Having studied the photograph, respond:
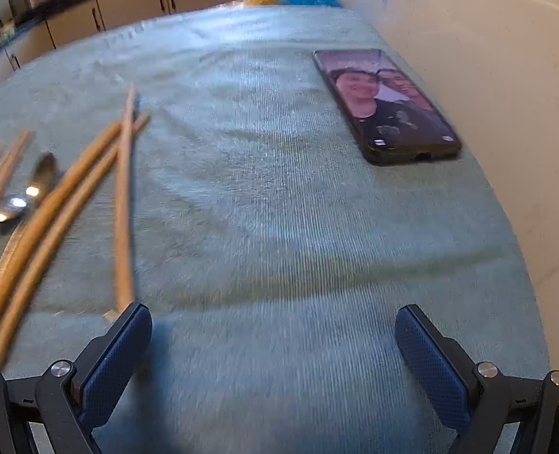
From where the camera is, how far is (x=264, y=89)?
223 mm

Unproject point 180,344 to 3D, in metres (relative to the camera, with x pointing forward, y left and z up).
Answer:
(0.111, 0.041, -0.049)

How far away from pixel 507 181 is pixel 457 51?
0.190 m

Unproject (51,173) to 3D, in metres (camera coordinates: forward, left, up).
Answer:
(0.155, 0.157, 0.036)

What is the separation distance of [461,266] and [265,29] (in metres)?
0.347

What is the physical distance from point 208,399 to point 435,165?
18.4cm

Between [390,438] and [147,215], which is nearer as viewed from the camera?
[390,438]

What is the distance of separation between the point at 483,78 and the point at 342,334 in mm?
337

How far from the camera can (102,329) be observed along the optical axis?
113mm

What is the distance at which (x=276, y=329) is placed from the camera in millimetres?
115

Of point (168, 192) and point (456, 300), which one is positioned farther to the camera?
point (168, 192)

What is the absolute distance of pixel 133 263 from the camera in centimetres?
13.3

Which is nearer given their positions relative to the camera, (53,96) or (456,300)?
(456,300)

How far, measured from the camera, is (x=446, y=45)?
0.306m

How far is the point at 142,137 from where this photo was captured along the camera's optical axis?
0.625ft

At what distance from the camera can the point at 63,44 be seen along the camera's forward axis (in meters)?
1.050

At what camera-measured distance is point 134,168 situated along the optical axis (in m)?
0.173

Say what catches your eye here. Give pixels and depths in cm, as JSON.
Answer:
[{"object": "chopsticks", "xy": [35, 235], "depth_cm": 13.9}, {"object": "smartphone", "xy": [384, 105], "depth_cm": 19.5}]
